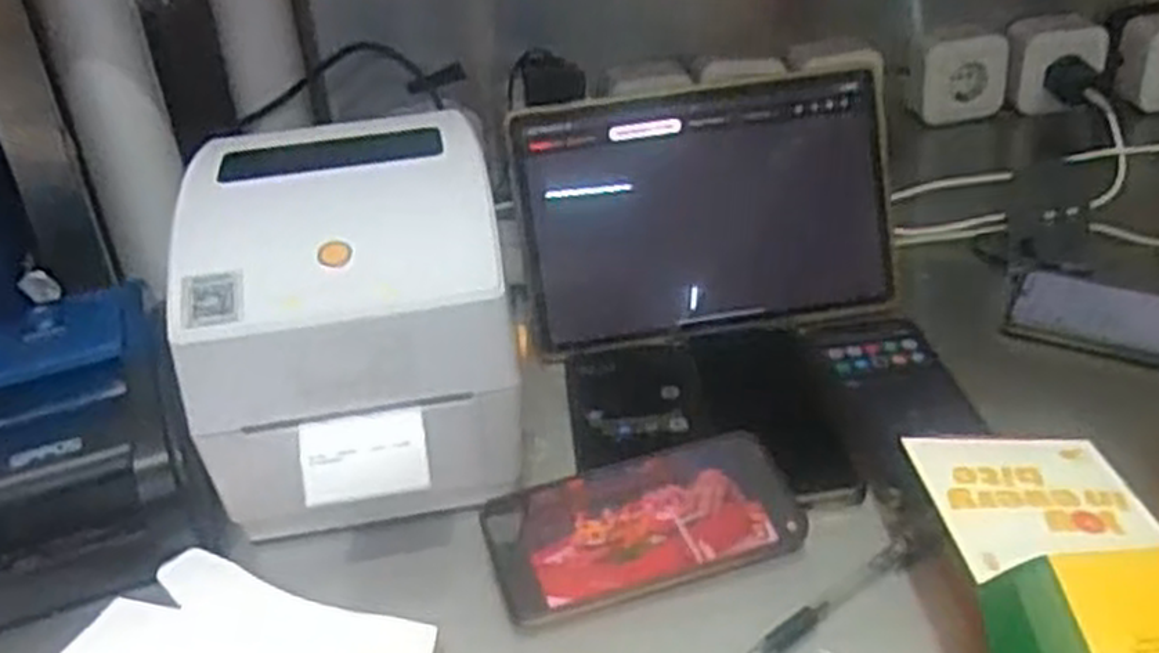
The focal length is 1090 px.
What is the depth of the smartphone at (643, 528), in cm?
57.6
